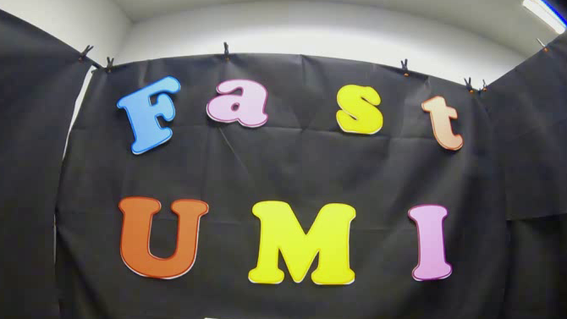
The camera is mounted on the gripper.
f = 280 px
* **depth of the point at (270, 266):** 761 millimeters
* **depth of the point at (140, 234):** 765 millimeters
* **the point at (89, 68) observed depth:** 929 millimeters
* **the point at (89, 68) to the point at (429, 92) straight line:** 1476 millimeters
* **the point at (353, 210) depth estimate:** 849 millimeters
